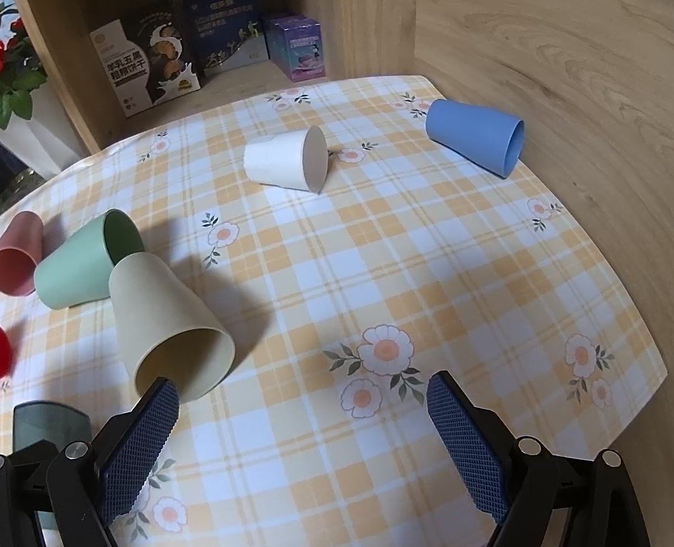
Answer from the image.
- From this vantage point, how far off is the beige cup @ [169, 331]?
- ~16.1 cm
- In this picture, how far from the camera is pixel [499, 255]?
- ~27.4 cm
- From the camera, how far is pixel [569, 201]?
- ~30.7 cm
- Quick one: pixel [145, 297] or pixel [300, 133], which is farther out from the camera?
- pixel [300, 133]
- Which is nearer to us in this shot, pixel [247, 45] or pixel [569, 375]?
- pixel [569, 375]
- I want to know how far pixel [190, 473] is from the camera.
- ~17.5 cm
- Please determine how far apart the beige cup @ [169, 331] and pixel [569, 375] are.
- ~28.7 cm
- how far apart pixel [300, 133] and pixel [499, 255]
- ~20.8 cm
